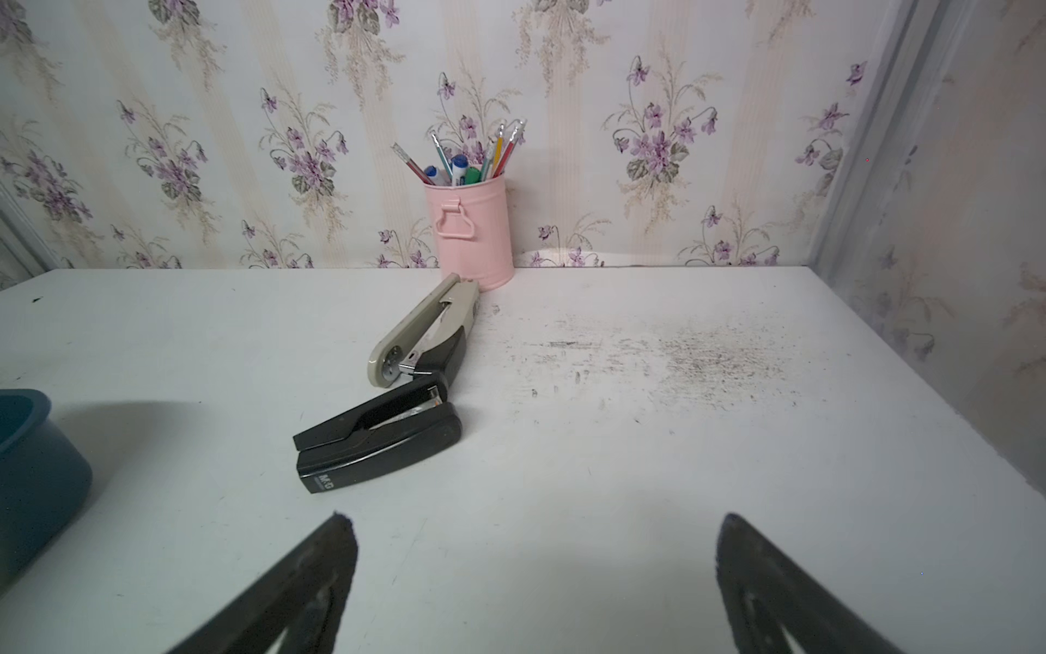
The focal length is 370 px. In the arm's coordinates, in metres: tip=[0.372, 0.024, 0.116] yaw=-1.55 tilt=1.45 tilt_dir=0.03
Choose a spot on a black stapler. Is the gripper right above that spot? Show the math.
Black stapler: pixel (379, 442)
Spot straight below the gripper: below the image
Offset right in the image ≈ -0.099 m
Offset up in the image ≈ 0.105 m
Image right, in the arm's axes = (cos(yaw), sin(yaw)) = (cos(-1.55), sin(-1.55)) = (0.021, -1.000)
Image up, in the arm's axes = (-sin(yaw), cos(yaw)) = (1.000, 0.021)
Move = offset right × image right + offset up × image up = -0.099 × (0.021, -1.000) + 0.105 × (1.000, 0.021) = (0.103, 0.101) m
Target = tip + move = (0.372, 0.024) + (0.103, 0.101) = (0.475, 0.125) m
Distance to move = √(0.103² + 0.101²) = 0.144 m
Lined up (within 0.02 m)? 0.144 ≥ 0.02, so no
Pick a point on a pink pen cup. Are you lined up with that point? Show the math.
Pink pen cup: pixel (469, 232)
Spot straight below the gripper: below the image
Offset right in the image ≈ -0.065 m
Offset up in the image ≈ 0.343 m
Image right, in the arm's axes = (cos(yaw), sin(yaw)) = (cos(-1.55), sin(-1.55)) = (0.021, -1.000)
Image up, in the arm's axes = (-sin(yaw), cos(yaw)) = (1.000, 0.021)
Move = offset right × image right + offset up × image up = -0.065 × (0.021, -1.000) + 0.343 × (1.000, 0.021) = (0.342, 0.072) m
Target = tip + move = (0.372, 0.024) + (0.342, 0.072) = (0.714, 0.096) m
Distance to move = √(0.342² + 0.072²) = 0.349 m
Lined up (within 0.02 m)? 0.349 ≥ 0.02, so no
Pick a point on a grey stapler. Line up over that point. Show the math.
Grey stapler: pixel (420, 328)
Spot straight below the gripper: below the image
Offset right in the image ≈ -0.099 m
Offset up in the image ≈ 0.222 m
Image right, in the arm's axes = (cos(yaw), sin(yaw)) = (cos(-1.55), sin(-1.55)) = (0.021, -1.000)
Image up, in the arm's axes = (-sin(yaw), cos(yaw)) = (1.000, 0.021)
Move = offset right × image right + offset up × image up = -0.099 × (0.021, -1.000) + 0.222 × (1.000, 0.021) = (0.220, 0.104) m
Target = tip + move = (0.372, 0.024) + (0.220, 0.104) = (0.592, 0.128) m
Distance to move = √(0.220² + 0.104²) = 0.243 m
Already lined up (within 0.02 m)? 0.243 ≥ 0.02, so no
